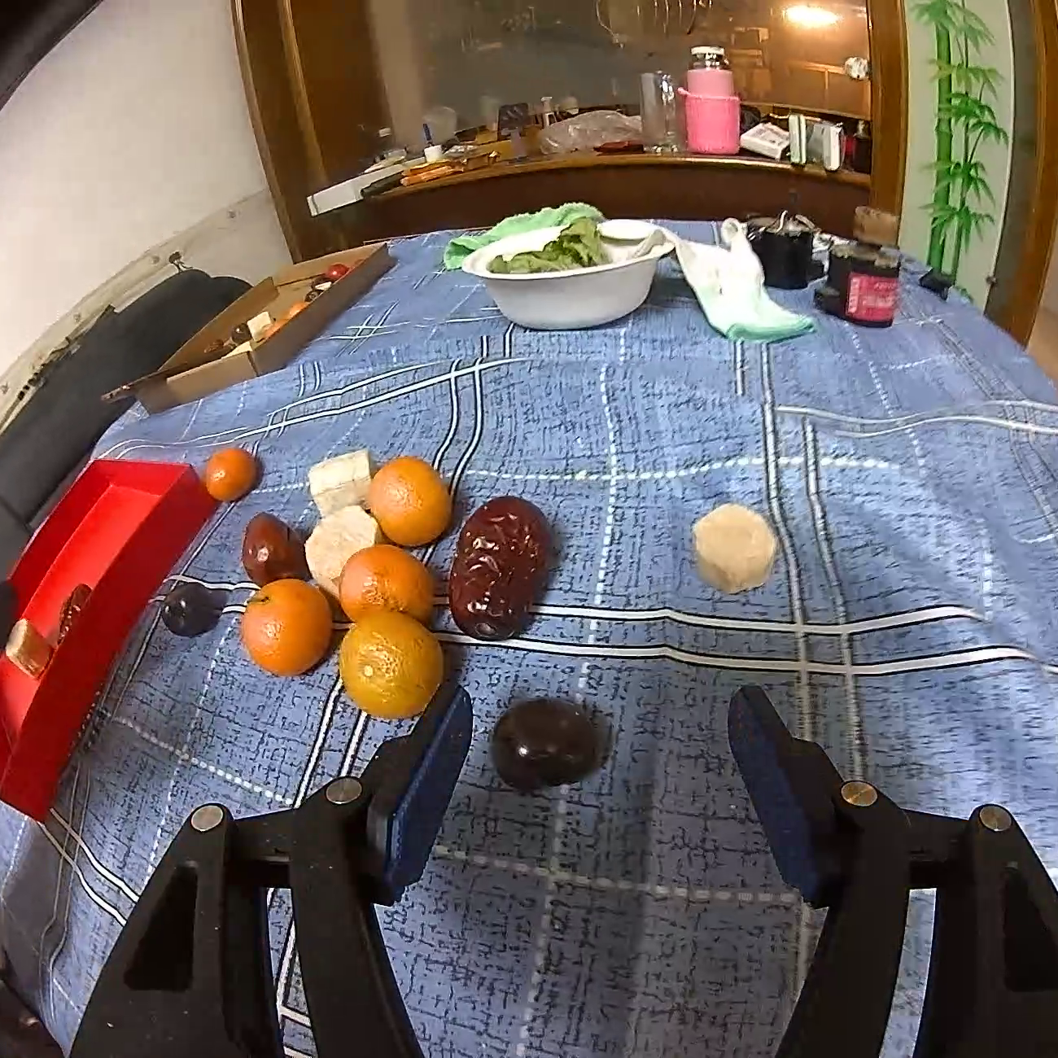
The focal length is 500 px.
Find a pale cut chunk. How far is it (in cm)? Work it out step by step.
Pixel: (734, 541)
Edges: (695, 555), (775, 540)
Span in pixels = √((775 - 695)² + (555 - 540)²) = 81 px
Physical span ≈ 2.8 cm
Depth = focal length × physical span / span in pixels = 500 × 2.8 / 81 = 17.3 cm
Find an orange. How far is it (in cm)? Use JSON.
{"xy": [286, 626], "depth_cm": 14.7}
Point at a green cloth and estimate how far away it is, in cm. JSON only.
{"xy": [557, 215], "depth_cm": 46.6}
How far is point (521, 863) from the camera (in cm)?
11.6
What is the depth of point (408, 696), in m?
0.134
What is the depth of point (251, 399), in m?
0.324
